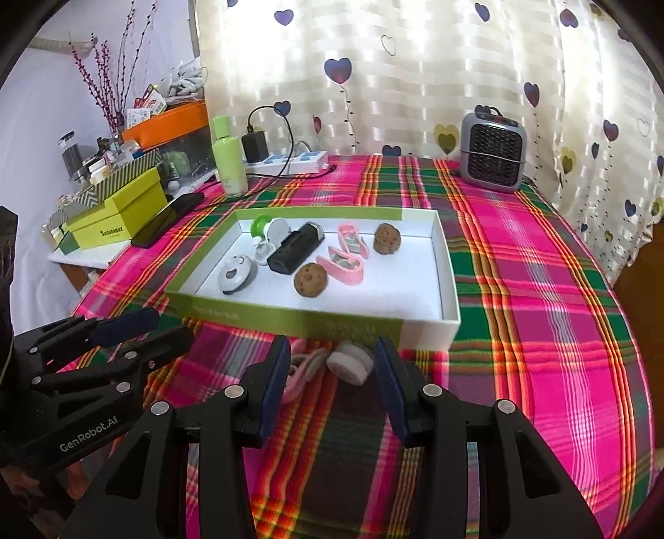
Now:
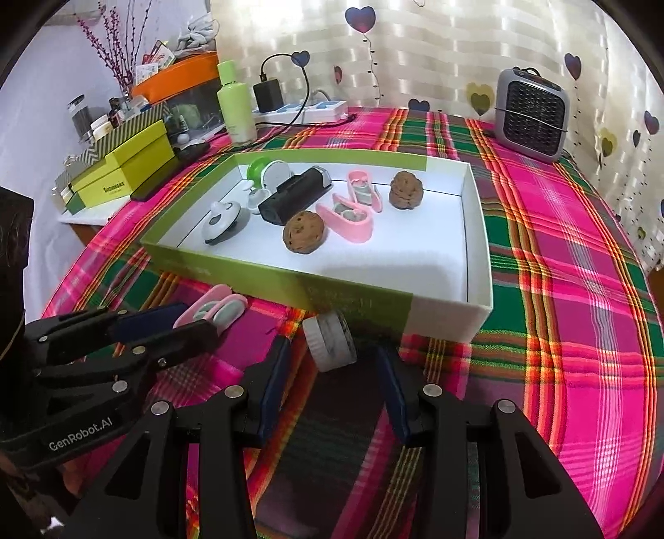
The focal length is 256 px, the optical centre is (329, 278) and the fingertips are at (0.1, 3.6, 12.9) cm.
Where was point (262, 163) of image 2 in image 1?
[264, 219]
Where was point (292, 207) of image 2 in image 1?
[296, 259]
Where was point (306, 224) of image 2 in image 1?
[313, 274]
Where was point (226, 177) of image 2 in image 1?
[229, 231]
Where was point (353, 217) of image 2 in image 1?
[348, 265]
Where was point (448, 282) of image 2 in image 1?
[426, 307]
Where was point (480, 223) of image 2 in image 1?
[447, 259]
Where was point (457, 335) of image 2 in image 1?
[437, 345]
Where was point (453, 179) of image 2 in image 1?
[424, 224]
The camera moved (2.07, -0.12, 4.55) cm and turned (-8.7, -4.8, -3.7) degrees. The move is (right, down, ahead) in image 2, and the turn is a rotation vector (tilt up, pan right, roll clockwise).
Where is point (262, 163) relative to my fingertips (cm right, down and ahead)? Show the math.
Match in image 1: (264, 219)
Lens distortion: too large to triangulate
Estimated depth: about 22.7 cm
Right of the camera: about -6.6 cm
Down from the camera: about -11.3 cm
From the fingertips = (right, down, depth) - fingertips = (-6.6, -11.3, 22.7) - (0.1, 3.6, 12.9) = (-6.7, -14.9, 9.8) cm
If I closed now, would that point be between the fingertips? no
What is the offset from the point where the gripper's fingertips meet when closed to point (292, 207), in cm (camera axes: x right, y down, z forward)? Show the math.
Match in image 1: (296, 259)
Lens distortion: small
With the camera's turn undone = (296, 259) rotated by (8.7, 4.8, 3.7) degrees = (320, 218)
Disparity in x = 320 - 292 = 28 px
Pixels from centre = 320 - 329 = -9 px
Depth = (focal length * move right - pixels from centre * move ahead) / disparity = (256 * 2.07 - (-9) * 4.55) / 28 = (529.92 - (-40.95)) / 28 = 570.87 / 28 = 20.4 cm
Right of the camera: about -3.1 cm
Down from the camera: about -5.8 cm
From the fingertips = (right, down, depth) - fingertips = (-3.1, -5.8, 20.4) - (0.1, 3.6, 12.9) = (-3.2, -9.4, 7.5) cm
If I closed now, would that point be between the fingertips? no
